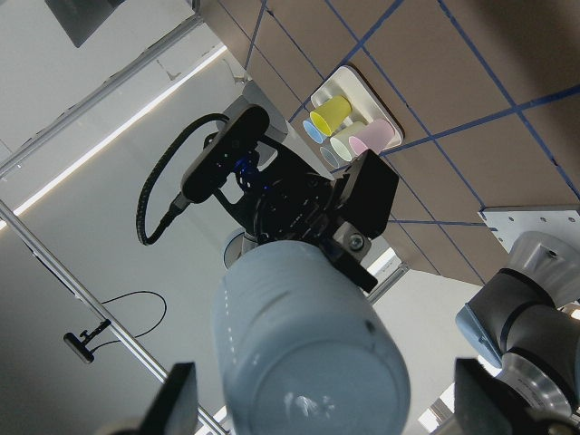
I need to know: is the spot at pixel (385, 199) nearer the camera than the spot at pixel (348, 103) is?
yes
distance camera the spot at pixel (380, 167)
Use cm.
25 cm
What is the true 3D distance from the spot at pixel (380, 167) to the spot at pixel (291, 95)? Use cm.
114 cm
